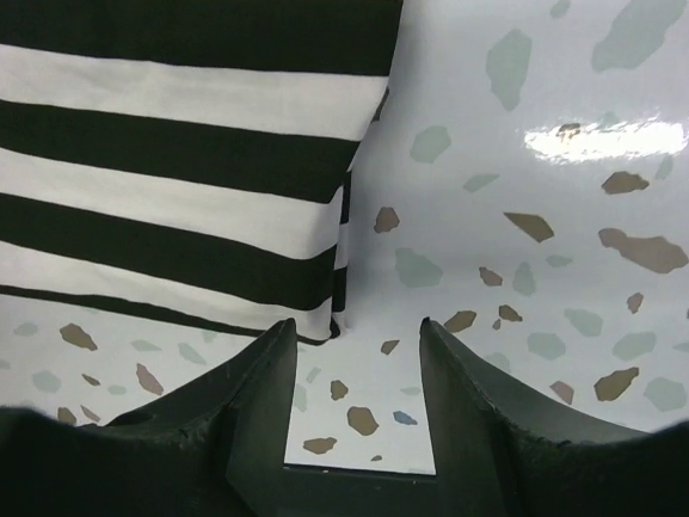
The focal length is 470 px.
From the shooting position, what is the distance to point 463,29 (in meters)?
0.14

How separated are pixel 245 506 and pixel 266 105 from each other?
12.3cm

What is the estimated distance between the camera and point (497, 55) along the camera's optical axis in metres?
0.14

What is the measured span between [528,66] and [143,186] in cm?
14.3

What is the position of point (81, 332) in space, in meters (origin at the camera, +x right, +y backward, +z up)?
(-0.130, -0.235, -0.037)

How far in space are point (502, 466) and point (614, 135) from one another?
121 millimetres

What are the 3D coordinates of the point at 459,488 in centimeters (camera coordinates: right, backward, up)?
(2.2, -8.9, -4.5)

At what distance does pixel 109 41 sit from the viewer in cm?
16.1

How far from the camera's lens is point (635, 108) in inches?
5.43

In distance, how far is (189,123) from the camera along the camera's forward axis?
0.17 m

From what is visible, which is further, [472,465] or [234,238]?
[234,238]

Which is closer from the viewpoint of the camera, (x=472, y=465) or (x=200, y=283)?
(x=472, y=465)

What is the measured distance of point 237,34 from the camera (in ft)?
0.49

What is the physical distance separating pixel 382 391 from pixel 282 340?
101mm

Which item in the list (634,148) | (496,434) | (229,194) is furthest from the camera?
(229,194)

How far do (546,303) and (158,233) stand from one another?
0.15 meters

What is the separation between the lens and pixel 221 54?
153 millimetres

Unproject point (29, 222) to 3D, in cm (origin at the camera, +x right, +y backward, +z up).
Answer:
(-13.4, -20.4, 1.5)

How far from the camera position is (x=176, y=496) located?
56 mm

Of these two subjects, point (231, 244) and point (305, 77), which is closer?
point (305, 77)

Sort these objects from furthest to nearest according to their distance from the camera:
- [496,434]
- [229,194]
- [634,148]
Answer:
[229,194] → [634,148] → [496,434]

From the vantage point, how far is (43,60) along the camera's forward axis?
172mm

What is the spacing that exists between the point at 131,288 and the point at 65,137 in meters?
0.06
